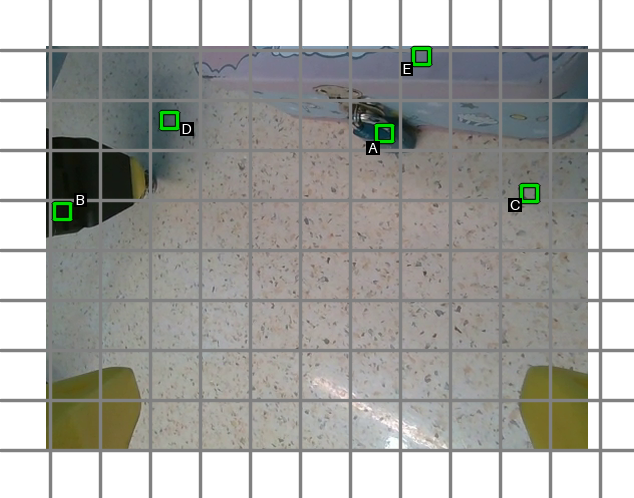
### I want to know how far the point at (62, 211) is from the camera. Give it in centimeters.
24.8 cm

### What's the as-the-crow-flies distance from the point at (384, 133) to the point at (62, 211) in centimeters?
20.6 cm

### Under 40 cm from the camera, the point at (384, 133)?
yes

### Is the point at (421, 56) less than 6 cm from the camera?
no

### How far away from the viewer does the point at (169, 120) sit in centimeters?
33.4 cm

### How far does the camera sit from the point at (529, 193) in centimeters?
17.6 cm

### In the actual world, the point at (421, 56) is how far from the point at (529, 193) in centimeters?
8.6 cm

